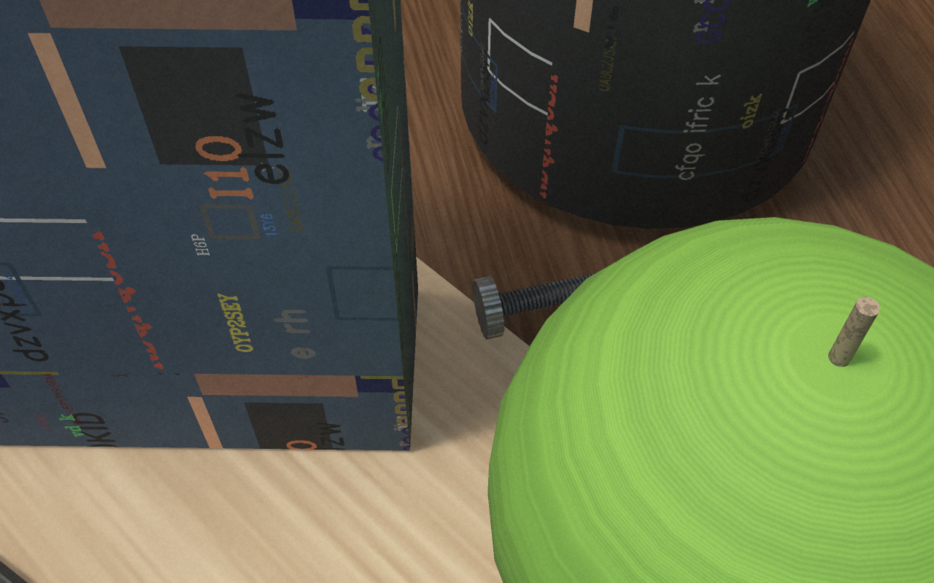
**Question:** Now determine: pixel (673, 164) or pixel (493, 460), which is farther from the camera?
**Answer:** Pixel (673, 164) is further away.

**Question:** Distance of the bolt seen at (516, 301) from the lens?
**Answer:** 19.9 centimeters from the camera.

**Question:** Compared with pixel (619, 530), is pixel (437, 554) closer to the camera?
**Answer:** no

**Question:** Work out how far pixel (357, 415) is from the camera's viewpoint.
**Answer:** 17.8 centimeters.

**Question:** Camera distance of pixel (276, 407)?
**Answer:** Roughly 17.6 centimeters.

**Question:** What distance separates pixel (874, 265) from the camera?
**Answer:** Approximately 12.7 centimeters.

